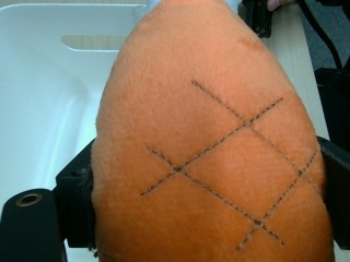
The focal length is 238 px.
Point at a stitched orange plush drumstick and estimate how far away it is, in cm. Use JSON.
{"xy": [212, 142], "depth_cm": 6.3}
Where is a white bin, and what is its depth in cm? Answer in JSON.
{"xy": [15, 108], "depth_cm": 26.2}
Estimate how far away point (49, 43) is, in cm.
26.1
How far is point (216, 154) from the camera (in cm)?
6.3
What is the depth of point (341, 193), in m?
0.071
